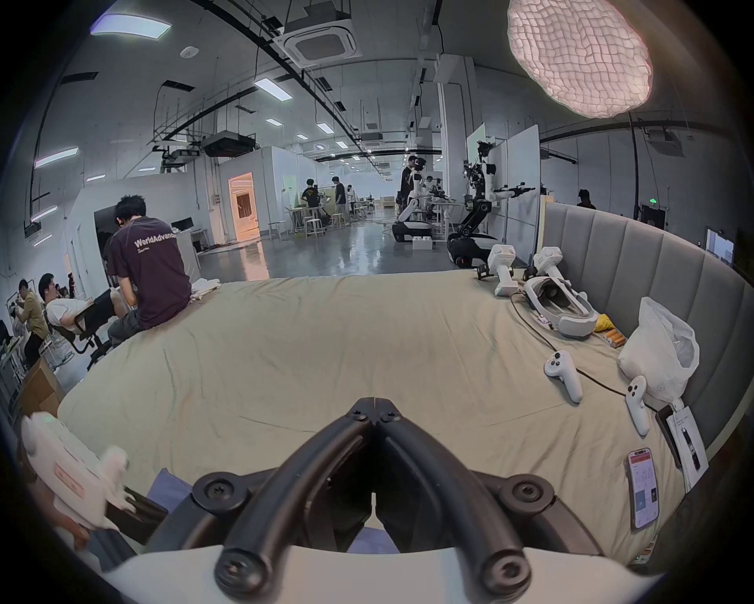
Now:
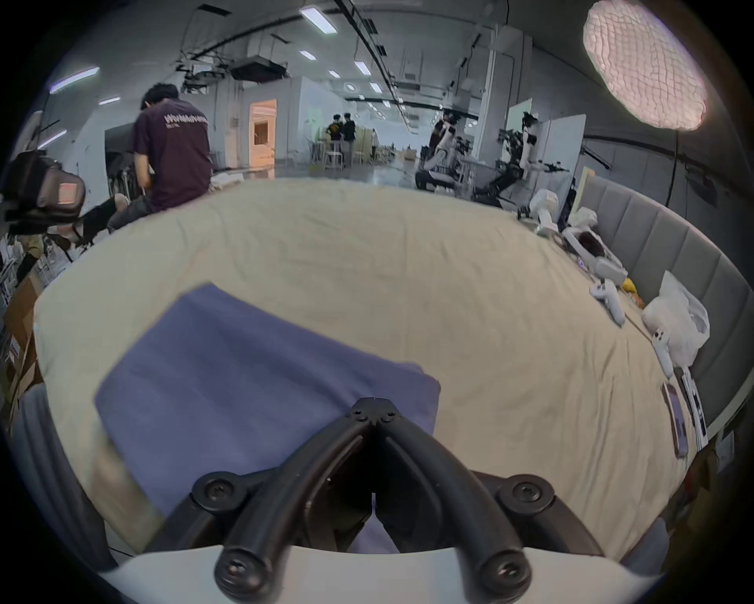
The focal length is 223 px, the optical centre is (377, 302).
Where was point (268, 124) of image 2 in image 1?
[249, 195]
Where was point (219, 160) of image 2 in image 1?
[207, 237]
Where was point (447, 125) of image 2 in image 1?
[413, 172]
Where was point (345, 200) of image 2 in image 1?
[299, 318]
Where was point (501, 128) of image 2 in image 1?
[464, 159]
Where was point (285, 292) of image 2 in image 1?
[242, 449]
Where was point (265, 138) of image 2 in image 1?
[249, 209]
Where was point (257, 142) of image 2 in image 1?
[242, 214]
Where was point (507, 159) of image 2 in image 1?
[473, 194]
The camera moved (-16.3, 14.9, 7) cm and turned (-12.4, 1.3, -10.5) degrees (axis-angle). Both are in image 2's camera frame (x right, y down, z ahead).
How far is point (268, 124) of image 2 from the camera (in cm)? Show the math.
Match in image 1: (249, 195)
Lens distortion: too large to triangulate
Estimated depth ≈ 490.4 cm
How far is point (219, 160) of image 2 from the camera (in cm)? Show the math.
Match in image 1: (207, 237)
Lens distortion: too large to triangulate
Estimated depth ≈ 475.4 cm
